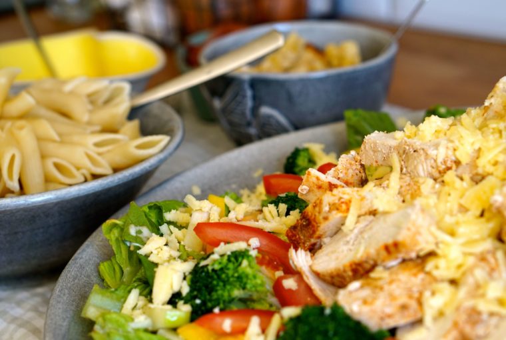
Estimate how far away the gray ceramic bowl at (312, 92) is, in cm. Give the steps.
Endpoints: (206, 95), (398, 47)
True size ≈ 13.6 cm
Size in the image = sqrt((398 - 206)^2 + (95 - 47)^2) = 198 px
Focal length ≈ 1060 px
Depth = focal length * true size / size in the image = 1060 * 13.6 / 198 = 72.8 cm
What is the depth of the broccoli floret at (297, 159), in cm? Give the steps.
Endpoints: (284, 165), (315, 165)
True size ≈ 1.8 cm
Size in the image = 315 - 284 = 31 px
Depth = focal length * true size / size in the image = 1060 * 1.8 / 31 = 61.5 cm
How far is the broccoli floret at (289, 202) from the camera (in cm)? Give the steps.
Endpoints: (263, 206), (301, 198)
True size ≈ 2.0 cm
Size in the image = sqrt((301 - 263)^2 + (206 - 198)^2) = 39 px
Depth = focal length * true size / size in the image = 1060 * 2.0 / 39 = 54.4 cm
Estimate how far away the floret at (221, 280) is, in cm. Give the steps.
Endpoints: (182, 298), (267, 285)
True size ≈ 3.8 cm
Size in the image = sqrt((267 - 182)^2 + (298 - 285)^2) = 86 px
Depth = focal length * true size / size in the image = 1060 * 3.8 / 86 = 46.8 cm
